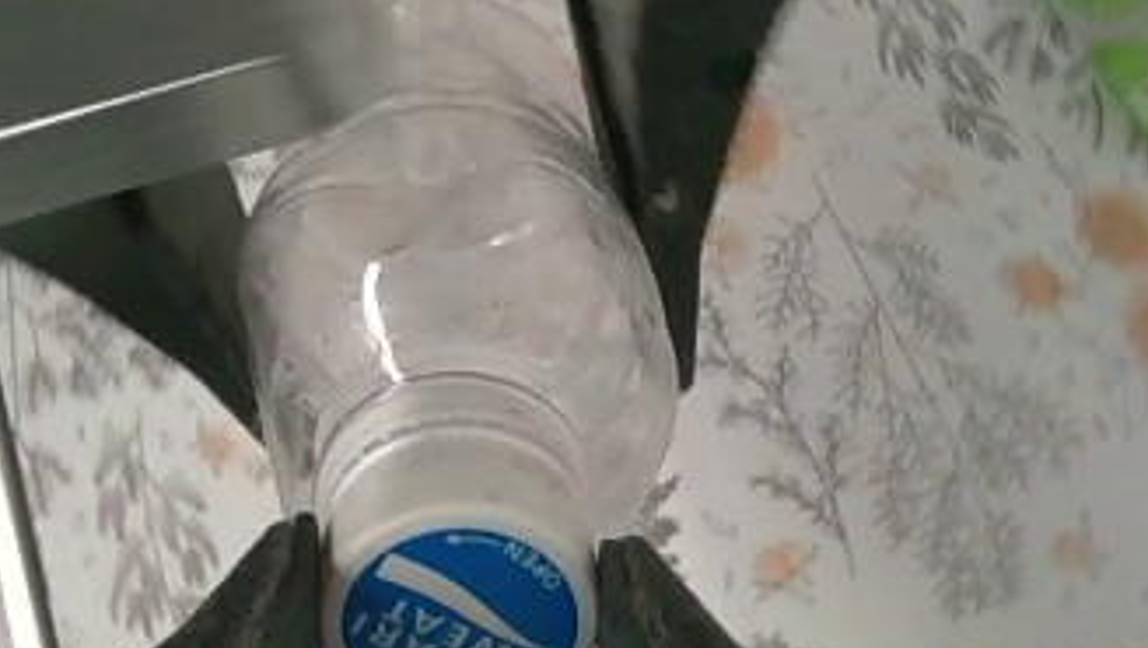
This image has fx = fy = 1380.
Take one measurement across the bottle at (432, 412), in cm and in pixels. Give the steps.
Physical size ≈ 5.4 cm
Edges: (274, 457), (669, 347)
Size in the image = √((669 - 274)² + (457 - 347)²) = 410 px
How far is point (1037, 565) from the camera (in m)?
0.427
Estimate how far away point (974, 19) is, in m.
0.494
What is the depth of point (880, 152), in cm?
47.6
